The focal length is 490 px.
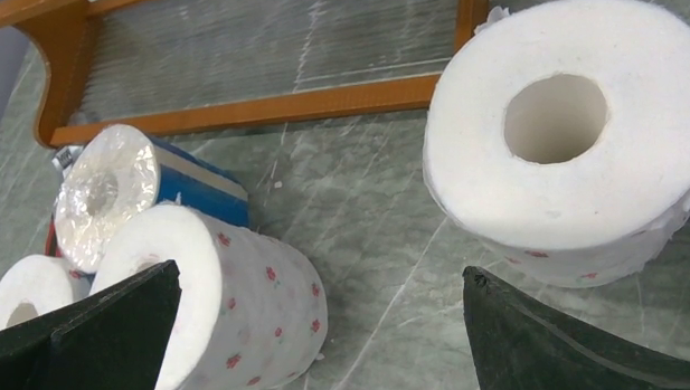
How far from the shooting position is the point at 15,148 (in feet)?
2.08

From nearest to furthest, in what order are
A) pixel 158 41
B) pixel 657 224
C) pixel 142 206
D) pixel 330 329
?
pixel 657 224, pixel 142 206, pixel 330 329, pixel 158 41

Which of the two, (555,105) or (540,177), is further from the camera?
(555,105)

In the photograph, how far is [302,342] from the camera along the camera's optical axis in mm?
322

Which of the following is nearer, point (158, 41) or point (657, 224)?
point (657, 224)

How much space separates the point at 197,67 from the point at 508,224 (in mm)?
397

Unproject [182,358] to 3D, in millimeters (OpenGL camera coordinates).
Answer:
(-86, -86, -251)

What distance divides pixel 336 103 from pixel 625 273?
8.86 inches

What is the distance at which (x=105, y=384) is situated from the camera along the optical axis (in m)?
0.10

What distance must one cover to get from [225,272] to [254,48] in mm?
272

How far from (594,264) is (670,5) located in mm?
194

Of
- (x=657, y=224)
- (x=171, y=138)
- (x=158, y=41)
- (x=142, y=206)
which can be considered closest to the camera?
(x=657, y=224)

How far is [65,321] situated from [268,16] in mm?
421

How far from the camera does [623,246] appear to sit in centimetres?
18.8

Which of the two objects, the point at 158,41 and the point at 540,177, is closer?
the point at 540,177

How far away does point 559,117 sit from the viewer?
0.22 meters

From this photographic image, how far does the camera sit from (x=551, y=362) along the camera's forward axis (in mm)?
85

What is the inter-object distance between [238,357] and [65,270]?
14.8cm

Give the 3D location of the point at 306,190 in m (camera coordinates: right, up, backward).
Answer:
(-0.031, 0.003, -0.388)

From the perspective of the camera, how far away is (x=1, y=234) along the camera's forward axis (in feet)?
1.94

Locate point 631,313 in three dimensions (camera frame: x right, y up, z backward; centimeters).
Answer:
(15.5, -6.5, -26.3)

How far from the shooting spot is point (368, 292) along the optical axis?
33.9cm

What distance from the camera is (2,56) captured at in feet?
2.36
